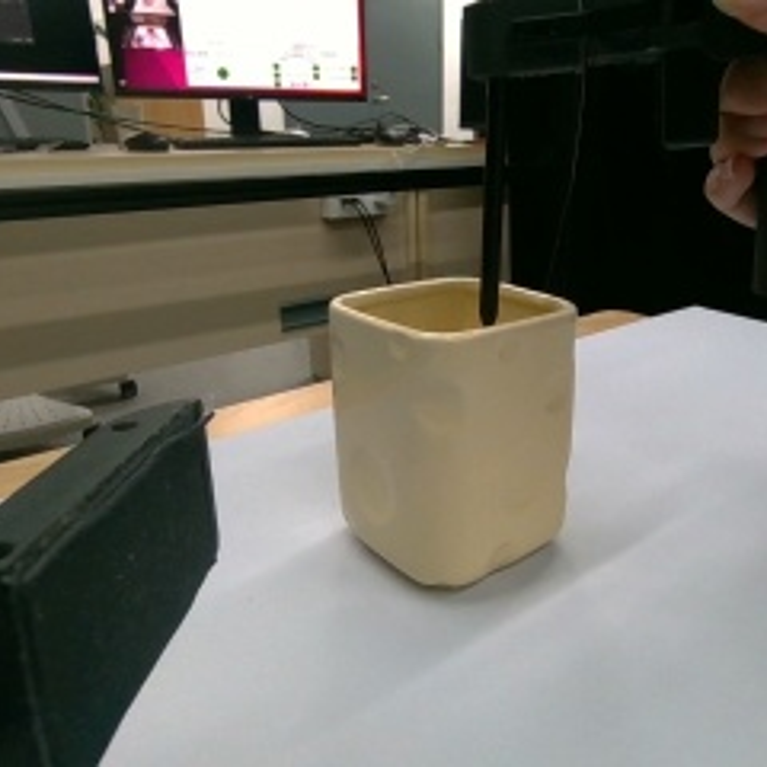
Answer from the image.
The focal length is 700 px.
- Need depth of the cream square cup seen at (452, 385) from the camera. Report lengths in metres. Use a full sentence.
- The camera sees the cream square cup seen at (452, 385) at a depth of 0.242 m.
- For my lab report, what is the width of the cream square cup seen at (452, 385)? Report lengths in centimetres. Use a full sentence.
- For the cream square cup seen at (452, 385), the width is 9.6 cm.
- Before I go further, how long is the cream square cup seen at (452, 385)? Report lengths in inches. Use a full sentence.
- Along its longest axis, the cream square cup seen at (452, 385) measures 5.4 in.
